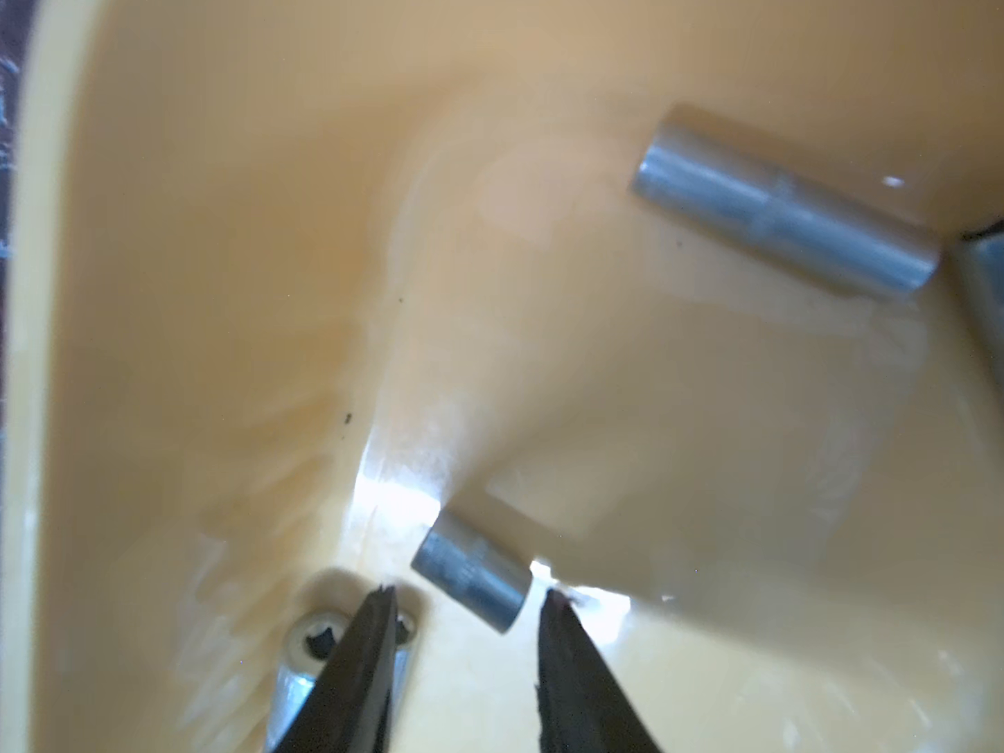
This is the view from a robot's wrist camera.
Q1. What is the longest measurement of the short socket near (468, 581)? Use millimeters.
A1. Around 26 millimeters long.

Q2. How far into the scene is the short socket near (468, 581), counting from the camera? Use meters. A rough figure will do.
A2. Estimated at 0.10 meters.

